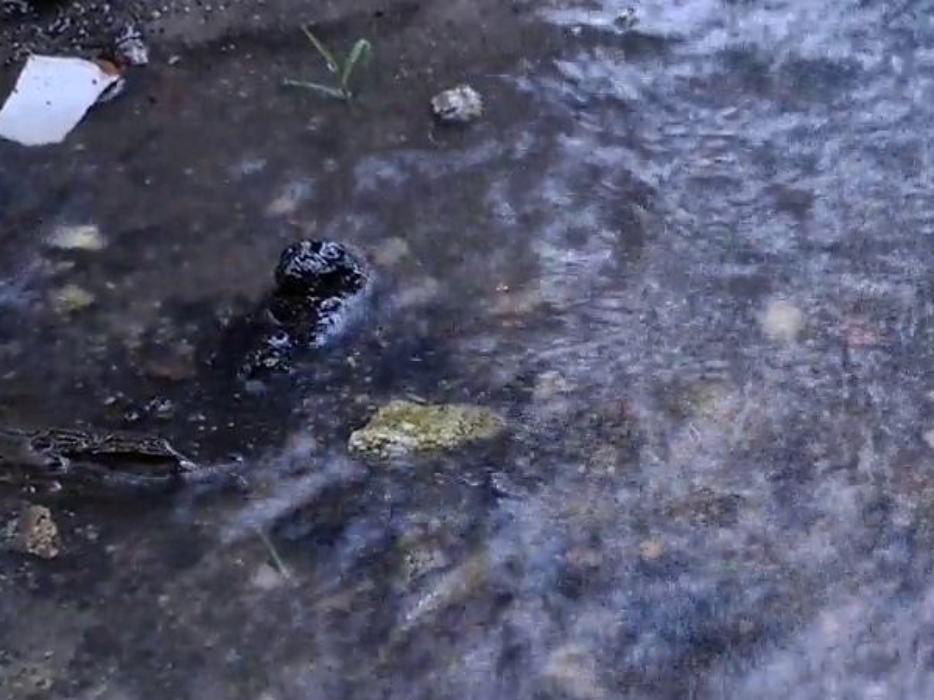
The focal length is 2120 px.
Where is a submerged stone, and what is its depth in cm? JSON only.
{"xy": [424, 430], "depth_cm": 62.2}
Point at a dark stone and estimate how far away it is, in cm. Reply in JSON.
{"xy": [298, 310], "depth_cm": 65.3}
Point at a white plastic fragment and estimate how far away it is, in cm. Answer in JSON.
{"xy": [53, 97], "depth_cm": 74.5}
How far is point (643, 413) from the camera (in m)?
0.625
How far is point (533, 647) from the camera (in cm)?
56.6
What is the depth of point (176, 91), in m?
0.750
